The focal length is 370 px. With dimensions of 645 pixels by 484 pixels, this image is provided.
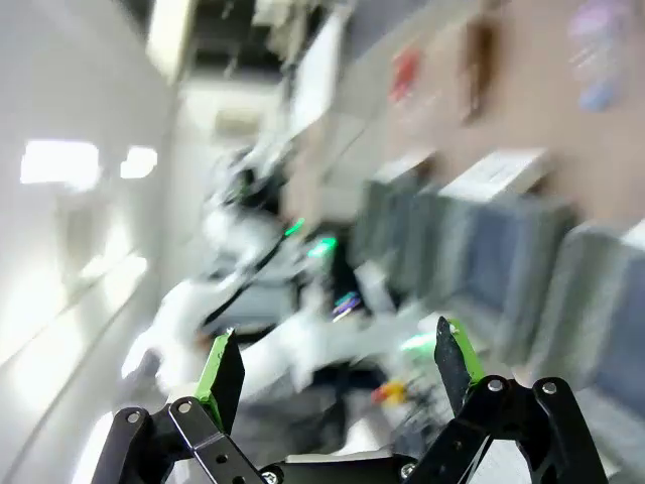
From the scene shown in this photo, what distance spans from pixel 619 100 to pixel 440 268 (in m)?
0.440

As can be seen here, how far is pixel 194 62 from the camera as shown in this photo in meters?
5.075

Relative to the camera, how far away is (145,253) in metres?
4.394

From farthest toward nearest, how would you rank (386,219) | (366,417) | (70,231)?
(70,231) > (366,417) > (386,219)

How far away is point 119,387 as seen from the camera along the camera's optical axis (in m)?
3.175

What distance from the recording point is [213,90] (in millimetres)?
5376

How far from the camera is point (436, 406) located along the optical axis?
2.884ft

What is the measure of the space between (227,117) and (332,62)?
4.202 metres

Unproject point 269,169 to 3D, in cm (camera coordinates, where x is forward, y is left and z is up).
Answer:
(84.9, 12.5, 18.6)

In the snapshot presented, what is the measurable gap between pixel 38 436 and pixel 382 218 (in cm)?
241.6

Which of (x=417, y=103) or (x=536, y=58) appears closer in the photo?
(x=536, y=58)

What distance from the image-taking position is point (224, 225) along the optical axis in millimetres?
906

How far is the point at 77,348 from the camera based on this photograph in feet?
7.738

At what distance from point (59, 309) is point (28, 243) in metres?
0.604

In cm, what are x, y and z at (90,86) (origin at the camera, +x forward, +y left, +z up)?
(248.1, 198.4, 138.9)

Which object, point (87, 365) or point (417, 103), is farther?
point (87, 365)

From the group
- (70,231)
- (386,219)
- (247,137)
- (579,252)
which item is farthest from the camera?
(247,137)

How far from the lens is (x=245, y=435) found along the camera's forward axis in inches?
111.16

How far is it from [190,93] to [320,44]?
4.118m

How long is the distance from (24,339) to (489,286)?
2387mm

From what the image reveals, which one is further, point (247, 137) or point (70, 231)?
point (247, 137)

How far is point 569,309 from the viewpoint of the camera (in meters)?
0.337

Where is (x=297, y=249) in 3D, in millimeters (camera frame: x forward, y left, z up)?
(2233, 151, -3)
